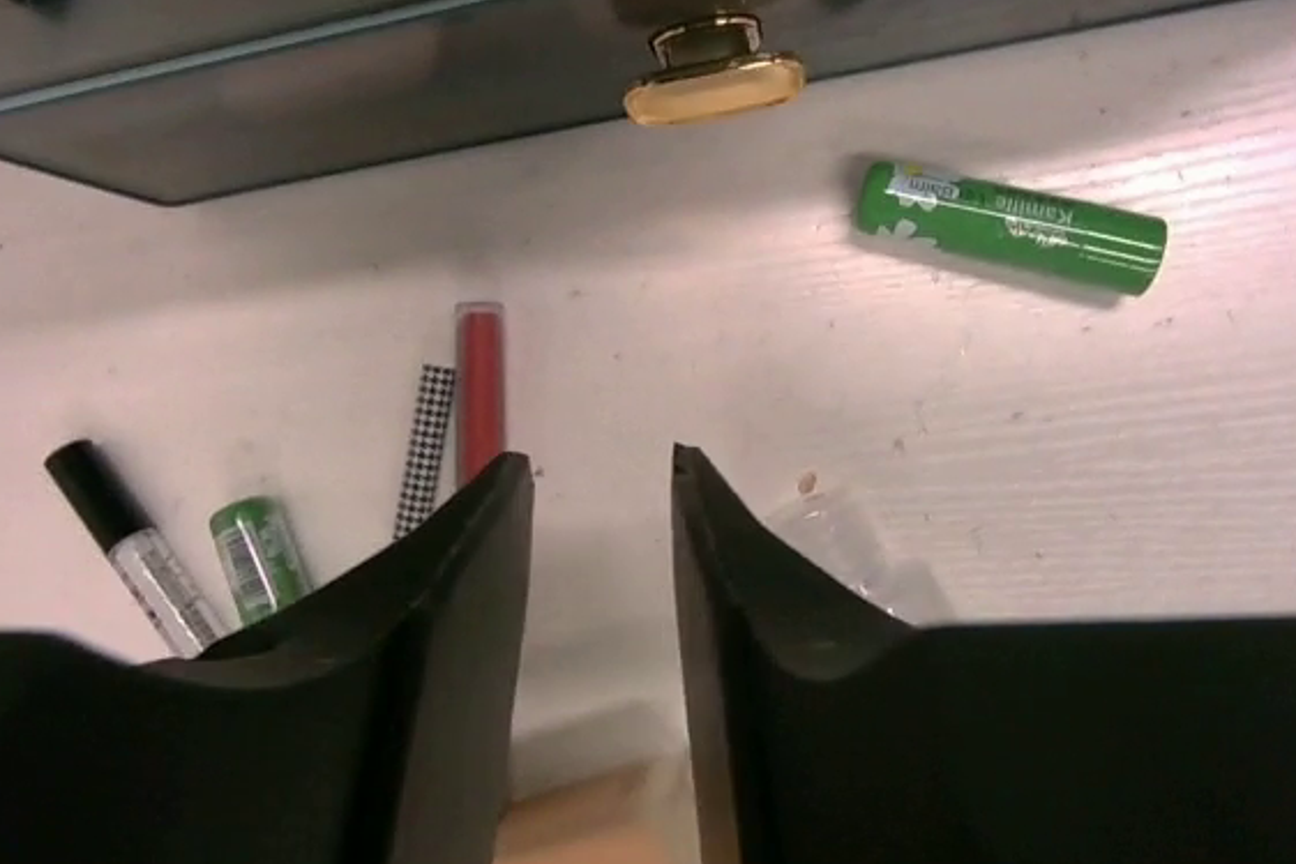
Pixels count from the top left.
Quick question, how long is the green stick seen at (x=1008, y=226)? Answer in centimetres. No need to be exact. I'd guess 7 centimetres.
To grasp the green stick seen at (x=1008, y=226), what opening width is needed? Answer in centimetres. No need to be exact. It's about 2 centimetres across.
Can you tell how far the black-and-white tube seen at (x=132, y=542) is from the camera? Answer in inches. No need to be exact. 10 inches, roughly.
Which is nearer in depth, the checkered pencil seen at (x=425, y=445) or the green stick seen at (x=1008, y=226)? The green stick sits closer.
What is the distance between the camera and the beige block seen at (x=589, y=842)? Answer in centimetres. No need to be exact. 21 centimetres, roughly.
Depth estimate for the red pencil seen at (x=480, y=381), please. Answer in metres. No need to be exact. Roughly 0.24 metres.
